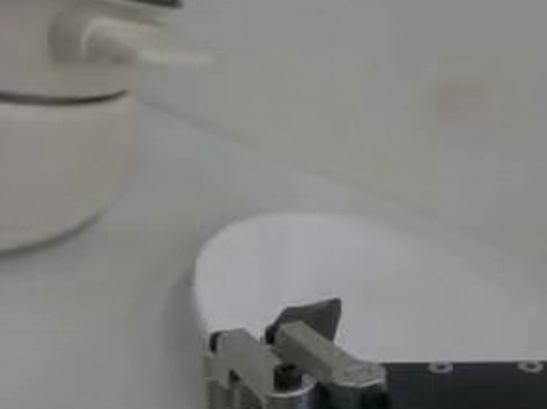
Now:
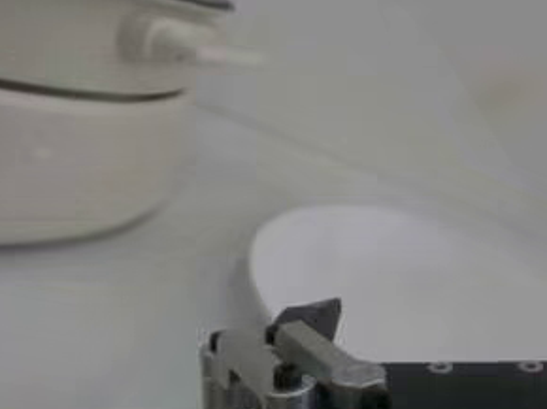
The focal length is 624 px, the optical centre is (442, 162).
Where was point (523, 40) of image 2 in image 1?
[485, 45]
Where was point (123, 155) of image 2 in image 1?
[58, 162]
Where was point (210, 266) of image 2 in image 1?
[153, 279]
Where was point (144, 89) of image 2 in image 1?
[82, 92]
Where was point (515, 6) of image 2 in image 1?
[478, 11]
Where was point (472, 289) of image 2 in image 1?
[430, 300]
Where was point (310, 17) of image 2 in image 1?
[267, 16]
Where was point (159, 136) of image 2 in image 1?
[99, 141]
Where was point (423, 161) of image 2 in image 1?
[382, 166]
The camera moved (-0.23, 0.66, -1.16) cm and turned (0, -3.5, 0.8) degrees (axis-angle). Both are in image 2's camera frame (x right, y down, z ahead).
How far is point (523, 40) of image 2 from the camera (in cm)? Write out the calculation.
In image 1: (485, 45)
Lens distortion: small
Without the rotation = (485, 45) rotated by (0, 3.5, -0.8) degrees = (522, 43)
Shift in y = 43 - 40 = 3 px, too small to triangulate
Estimated depth ≈ 74.5 cm
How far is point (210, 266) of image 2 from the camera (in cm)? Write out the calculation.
In image 1: (153, 279)
Lens distortion: small
Without the rotation = (153, 279) rotated by (0, 3.5, -0.8) degrees = (200, 280)
Shift in y = 280 - 266 = 14 px
Pixels from centre = 280 - 162 = 118 px
Depth = (focal length * move down - pixels from centre * move ahead) / shift = (624 * 0.66 - 118 * (-1.16)) / 14 = (411.84 - (-136.88)) / 14 = 548.72 / 14 = 39.2 cm
